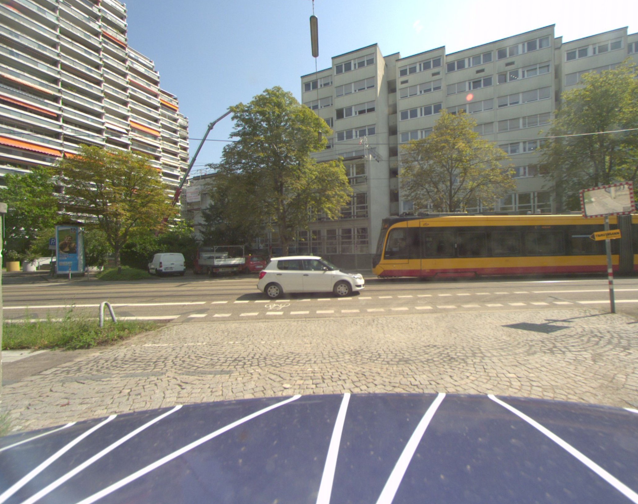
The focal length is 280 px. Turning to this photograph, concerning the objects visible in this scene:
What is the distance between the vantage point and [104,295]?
13560 mm

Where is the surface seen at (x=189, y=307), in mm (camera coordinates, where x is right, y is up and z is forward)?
(-4279, -1883, 9897)

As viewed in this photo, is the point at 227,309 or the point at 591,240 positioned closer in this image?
the point at 591,240

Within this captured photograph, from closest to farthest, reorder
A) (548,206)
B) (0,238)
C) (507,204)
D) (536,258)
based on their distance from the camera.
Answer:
(536,258) → (548,206) → (507,204) → (0,238)

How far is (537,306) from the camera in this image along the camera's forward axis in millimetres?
7934

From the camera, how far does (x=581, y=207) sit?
625 centimetres

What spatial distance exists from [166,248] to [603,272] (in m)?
32.6

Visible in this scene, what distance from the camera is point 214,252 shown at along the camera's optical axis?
2332 centimetres

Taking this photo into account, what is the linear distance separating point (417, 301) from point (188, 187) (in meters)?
36.6

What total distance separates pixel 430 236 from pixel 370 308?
671 cm

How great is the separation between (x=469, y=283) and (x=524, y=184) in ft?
78.2

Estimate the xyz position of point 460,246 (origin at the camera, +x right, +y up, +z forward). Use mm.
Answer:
(7174, 256, 13406)

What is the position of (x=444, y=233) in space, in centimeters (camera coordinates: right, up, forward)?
(629, 90, 1341)

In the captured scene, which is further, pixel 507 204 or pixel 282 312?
pixel 507 204

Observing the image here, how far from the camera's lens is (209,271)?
20.6 meters

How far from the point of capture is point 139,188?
23.8 metres

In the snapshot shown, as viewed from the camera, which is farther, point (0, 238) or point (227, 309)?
point (0, 238)

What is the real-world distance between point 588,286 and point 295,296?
41.7 ft

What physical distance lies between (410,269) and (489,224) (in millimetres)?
4577

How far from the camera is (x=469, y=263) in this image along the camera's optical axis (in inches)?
521

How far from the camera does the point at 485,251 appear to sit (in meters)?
15.6

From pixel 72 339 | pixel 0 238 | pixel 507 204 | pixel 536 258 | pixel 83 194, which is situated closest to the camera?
pixel 72 339

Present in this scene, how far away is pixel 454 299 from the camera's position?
949 centimetres
